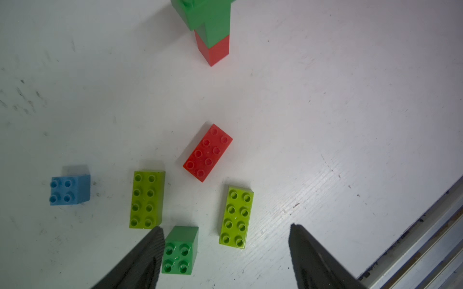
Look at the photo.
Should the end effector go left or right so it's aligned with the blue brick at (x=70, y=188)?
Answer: Left, that's it.
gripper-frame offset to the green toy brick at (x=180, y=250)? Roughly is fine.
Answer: 50 millimeters left, 82 millimeters down and 41 millimeters forward to get there.
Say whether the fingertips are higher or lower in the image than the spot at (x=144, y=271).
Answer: The fingertips are higher in the image.
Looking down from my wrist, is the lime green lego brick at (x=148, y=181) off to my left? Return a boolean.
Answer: true
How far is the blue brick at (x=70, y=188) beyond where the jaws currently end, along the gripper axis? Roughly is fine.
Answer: Roughly 87 millimeters.
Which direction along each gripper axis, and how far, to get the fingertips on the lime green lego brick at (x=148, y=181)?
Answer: The fingertips will meet the lime green lego brick at (x=148, y=181) after a gripper-frame move of 95 millimeters left, 37 millimeters down and 90 millimeters forward.
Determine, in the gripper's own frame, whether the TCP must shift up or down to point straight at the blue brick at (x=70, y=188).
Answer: For pointing at the blue brick at (x=70, y=188), the required vertical shift in the gripper's own frame is down.
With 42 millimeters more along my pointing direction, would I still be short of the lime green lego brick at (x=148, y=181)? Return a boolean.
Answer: true
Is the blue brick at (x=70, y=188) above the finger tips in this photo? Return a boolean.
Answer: True.
